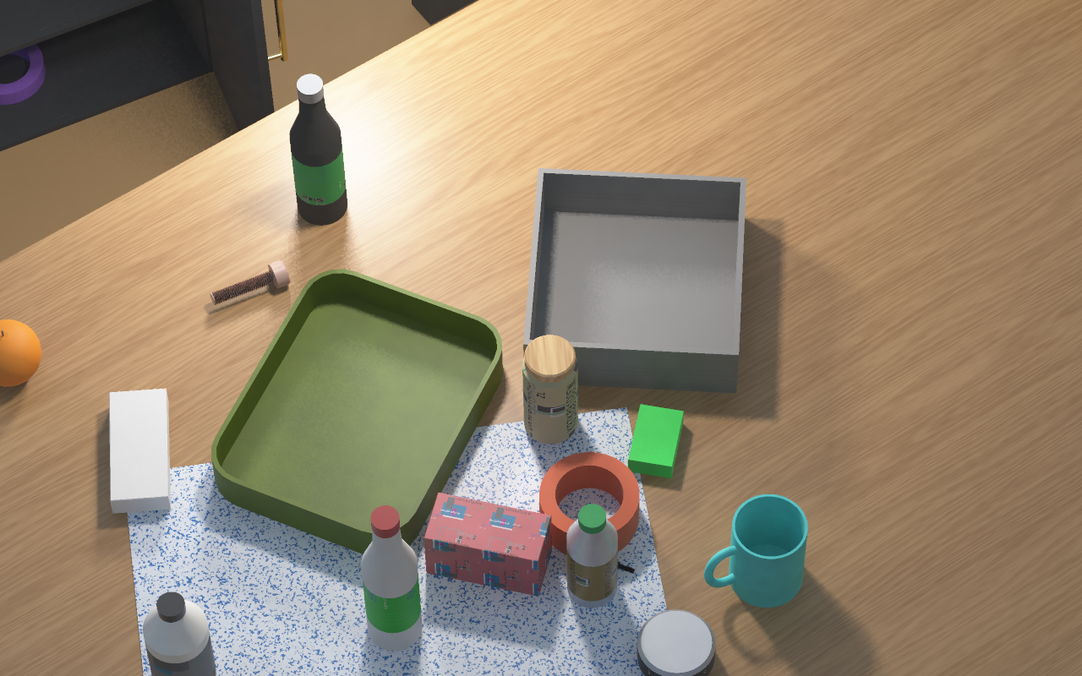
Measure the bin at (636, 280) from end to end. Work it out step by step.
Physical span: about 25.3 cm
Opposite edges: (529, 275), (741, 285)
Span in pixels = sqrt((741 - 529)^2 + (285 - 275)^2) = 212 px
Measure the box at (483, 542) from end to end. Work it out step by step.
Physical span: about 13.8 cm
Opposite edges: (426, 531), (549, 556)
Span in pixels = sqrt((549 - 426)^2 + (556 - 531)^2) = 126 px
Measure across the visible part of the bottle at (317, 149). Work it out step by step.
Physical span: about 5.9 cm
Opposite edges: (291, 152), (341, 147)
Span in pixels = sqrt((341 - 291)^2 + (152 - 147)^2) = 50 px
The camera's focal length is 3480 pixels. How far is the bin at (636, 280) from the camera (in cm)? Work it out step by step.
Depth = focal length * physical span / span in pixels = 3480 * 25.3 / 212 = 415.3 cm
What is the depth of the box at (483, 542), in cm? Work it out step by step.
Depth = focal length * physical span / span in pixels = 3480 * 13.8 / 126 = 381.1 cm
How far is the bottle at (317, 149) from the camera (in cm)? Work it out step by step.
Depth = focal length * physical span / span in pixels = 3480 * 5.9 / 50 = 410.6 cm
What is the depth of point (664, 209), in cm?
411.3
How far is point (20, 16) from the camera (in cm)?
494.6
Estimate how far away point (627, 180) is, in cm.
407.0
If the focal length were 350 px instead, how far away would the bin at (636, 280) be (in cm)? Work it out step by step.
Depth = focal length * physical span / span in pixels = 350 * 25.3 / 212 = 41.8 cm
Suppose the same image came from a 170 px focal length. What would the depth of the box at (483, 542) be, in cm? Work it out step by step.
Depth = focal length * physical span / span in pixels = 170 * 13.8 / 126 = 18.6 cm
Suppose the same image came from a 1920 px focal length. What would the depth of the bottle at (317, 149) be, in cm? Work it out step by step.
Depth = focal length * physical span / span in pixels = 1920 * 5.9 / 50 = 226.6 cm
